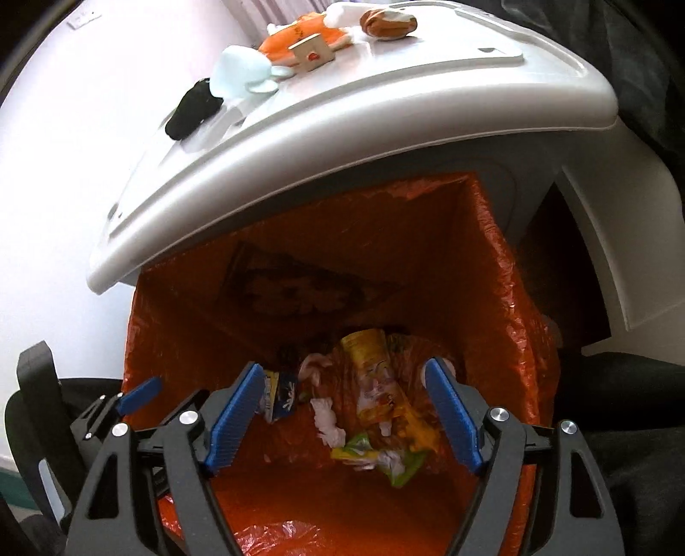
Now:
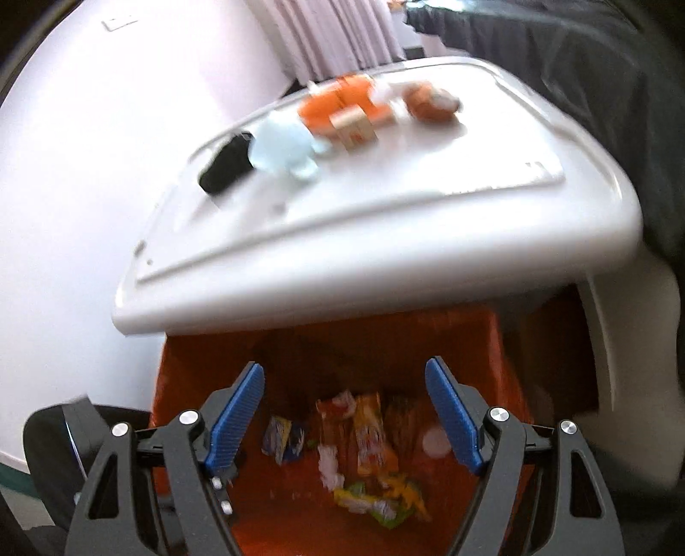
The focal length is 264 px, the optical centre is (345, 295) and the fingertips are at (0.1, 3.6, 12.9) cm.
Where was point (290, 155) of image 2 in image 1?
[248, 79]
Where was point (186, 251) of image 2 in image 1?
[152, 189]
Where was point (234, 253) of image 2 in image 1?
[194, 170]
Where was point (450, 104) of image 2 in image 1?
[403, 17]
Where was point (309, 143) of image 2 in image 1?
[268, 68]
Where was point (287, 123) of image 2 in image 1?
[245, 53]
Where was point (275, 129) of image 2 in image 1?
[233, 58]
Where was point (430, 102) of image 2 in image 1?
[381, 16]
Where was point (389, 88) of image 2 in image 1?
[343, 11]
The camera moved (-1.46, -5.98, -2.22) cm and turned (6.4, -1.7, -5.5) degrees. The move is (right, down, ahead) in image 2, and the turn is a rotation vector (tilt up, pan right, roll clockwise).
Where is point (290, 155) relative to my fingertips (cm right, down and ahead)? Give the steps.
Same point in image 1: (248, 79)
Lens distortion: too large to triangulate
Depth by eye ≈ 22.2 cm
Right of the camera ≈ -5.3 cm
Down from the camera ≈ -13.4 cm
From the fingertips = (right, down, depth) - fingertips = (-5.3, -13.4, 22.2) - (0.1, 3.6, 12.9) = (-5.4, -17.0, 9.3) cm
Between the fingers? no
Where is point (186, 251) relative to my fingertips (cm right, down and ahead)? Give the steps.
Same point in image 1: (152, 189)
Lens distortion: too large to triangulate
Depth by eye ≈ 24.6 cm
Right of the camera ≈ -17.3 cm
Down from the camera ≈ -4.8 cm
From the fingertips = (right, down, depth) - fingertips = (-17.3, -4.8, 24.6) - (0.1, 3.6, 12.9) = (-17.4, -8.4, 11.7) cm
Between the fingers? no
